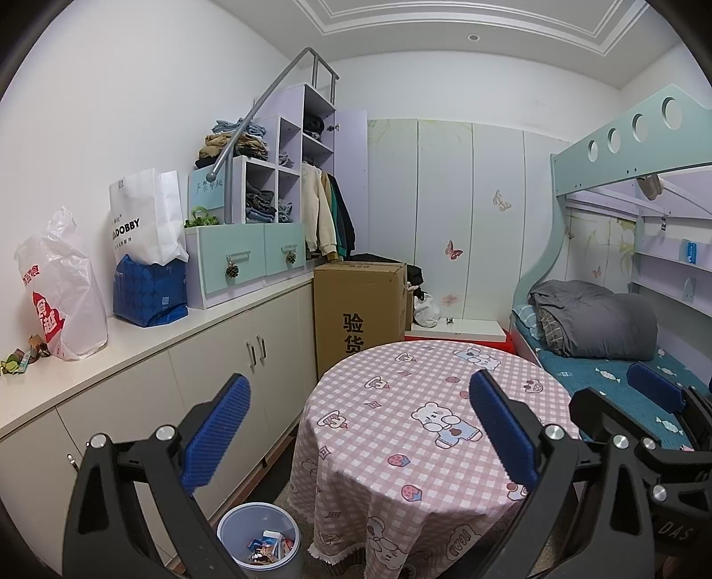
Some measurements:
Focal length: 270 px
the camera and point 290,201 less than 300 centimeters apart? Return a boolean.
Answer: True
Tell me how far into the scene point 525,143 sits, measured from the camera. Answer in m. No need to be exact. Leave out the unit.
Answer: 1.49
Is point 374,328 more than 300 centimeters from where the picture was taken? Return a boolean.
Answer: False
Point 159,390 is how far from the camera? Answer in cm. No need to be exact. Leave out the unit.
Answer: 56
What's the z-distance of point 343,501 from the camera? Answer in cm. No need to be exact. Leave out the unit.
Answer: 37
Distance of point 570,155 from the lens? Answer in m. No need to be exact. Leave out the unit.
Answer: 1.13
